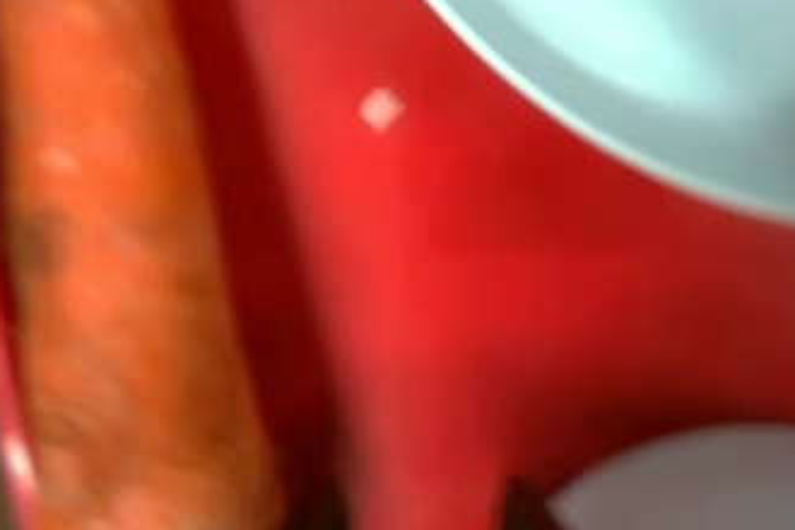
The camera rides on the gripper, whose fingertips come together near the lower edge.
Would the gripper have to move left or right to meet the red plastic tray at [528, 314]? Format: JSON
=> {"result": "right"}
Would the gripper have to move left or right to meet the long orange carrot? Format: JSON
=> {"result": "left"}
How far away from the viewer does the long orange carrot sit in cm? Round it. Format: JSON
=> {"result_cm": 10}
